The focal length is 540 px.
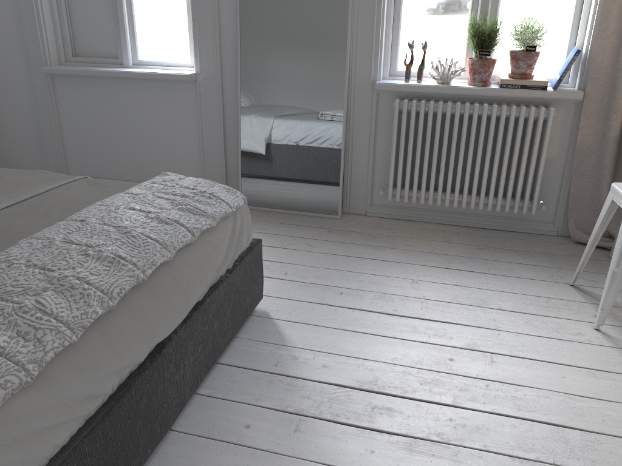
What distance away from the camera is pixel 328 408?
1.74 m

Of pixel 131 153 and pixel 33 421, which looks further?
pixel 131 153

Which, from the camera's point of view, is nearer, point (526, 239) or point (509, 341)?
point (509, 341)

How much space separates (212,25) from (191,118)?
1.96ft

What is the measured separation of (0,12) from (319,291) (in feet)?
9.66

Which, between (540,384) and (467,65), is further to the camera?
(467,65)

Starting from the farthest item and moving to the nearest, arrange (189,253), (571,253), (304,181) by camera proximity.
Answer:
(304,181)
(571,253)
(189,253)

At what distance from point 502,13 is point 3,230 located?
2632mm

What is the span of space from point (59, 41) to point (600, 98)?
11.0 ft

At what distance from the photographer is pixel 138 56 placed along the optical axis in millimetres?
3544

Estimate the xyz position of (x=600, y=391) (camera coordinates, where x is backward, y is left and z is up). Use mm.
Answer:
(-1842, -990, -548)

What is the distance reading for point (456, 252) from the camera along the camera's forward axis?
2890 millimetres

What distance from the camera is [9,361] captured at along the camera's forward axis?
1028mm

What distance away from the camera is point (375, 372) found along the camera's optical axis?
1.91 m

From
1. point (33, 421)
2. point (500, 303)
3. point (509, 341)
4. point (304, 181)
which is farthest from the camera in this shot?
point (304, 181)

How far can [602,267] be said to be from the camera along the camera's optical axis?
2.75 metres

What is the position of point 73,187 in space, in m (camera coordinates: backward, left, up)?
(-2.09, 0.92, 0.17)

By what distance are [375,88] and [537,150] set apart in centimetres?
94

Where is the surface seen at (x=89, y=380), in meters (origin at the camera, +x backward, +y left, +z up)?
(-1.17, 0.48, -0.33)

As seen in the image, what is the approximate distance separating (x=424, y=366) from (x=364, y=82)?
1.77 meters

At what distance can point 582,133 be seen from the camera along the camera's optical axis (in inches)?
112

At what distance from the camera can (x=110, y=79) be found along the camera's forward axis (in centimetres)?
355

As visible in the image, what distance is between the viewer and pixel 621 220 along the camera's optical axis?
2898 mm
